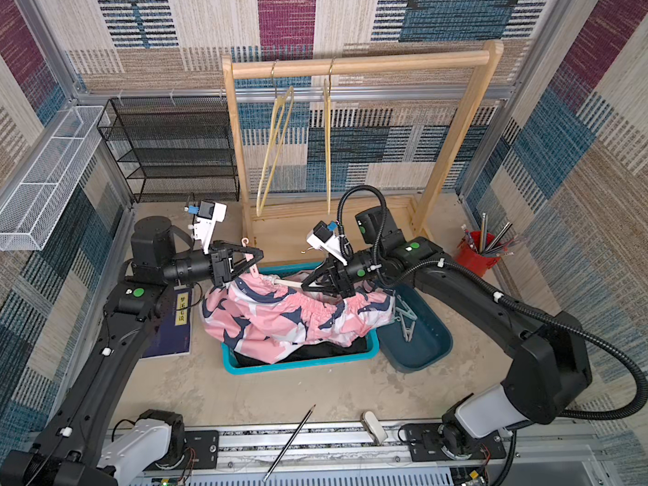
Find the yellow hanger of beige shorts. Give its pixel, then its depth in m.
(274, 149), 1.135 m
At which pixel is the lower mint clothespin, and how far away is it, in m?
(405, 309), 0.941 m
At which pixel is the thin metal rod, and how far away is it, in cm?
(306, 418), 79.0 cm
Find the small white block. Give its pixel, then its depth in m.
(374, 429), 0.752 m
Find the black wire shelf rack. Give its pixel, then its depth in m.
(168, 149), 1.116 m
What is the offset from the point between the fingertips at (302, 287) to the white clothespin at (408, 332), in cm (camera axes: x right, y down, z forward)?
28.0, 14.3, 16.3
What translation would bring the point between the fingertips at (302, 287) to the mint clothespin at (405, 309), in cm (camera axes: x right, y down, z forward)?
28.7, 9.4, 20.5
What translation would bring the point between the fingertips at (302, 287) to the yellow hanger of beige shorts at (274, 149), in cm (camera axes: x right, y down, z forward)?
-7.1, -37.8, 40.0
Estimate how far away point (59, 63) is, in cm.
86.3
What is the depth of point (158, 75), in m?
0.926
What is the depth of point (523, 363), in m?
0.438
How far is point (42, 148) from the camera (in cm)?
79.5
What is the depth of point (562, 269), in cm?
83.9
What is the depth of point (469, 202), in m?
1.243
